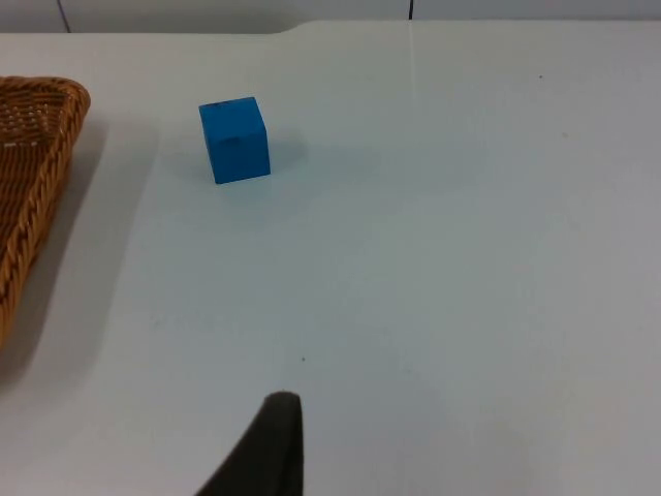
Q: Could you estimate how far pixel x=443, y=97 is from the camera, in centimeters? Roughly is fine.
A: I'd estimate 64 cm.
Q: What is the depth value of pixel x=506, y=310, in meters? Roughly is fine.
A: Close to 0.47 m.
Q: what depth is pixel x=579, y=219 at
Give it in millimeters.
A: About 529 mm.
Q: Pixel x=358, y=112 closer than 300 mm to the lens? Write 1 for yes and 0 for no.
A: 0
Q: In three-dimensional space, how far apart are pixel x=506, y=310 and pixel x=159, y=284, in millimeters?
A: They're about 264 mm apart.
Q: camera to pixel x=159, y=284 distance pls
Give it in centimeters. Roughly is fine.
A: Estimated at 49 cm.
